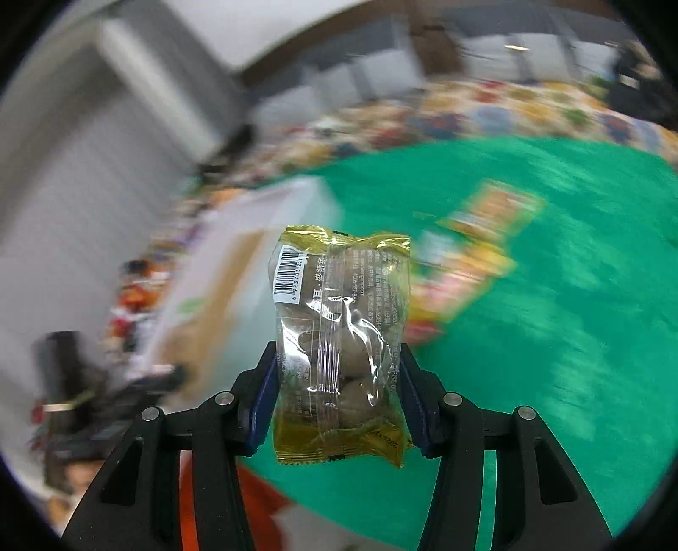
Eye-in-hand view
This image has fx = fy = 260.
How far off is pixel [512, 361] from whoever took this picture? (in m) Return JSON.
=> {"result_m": 0.233}
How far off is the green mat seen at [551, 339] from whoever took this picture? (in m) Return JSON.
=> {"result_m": 0.218}
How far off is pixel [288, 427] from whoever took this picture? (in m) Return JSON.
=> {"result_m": 0.099}
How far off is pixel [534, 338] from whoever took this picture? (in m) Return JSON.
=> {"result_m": 0.231}
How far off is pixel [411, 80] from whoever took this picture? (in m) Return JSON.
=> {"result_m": 0.929}
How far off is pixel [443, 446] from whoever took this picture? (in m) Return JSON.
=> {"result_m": 0.062}
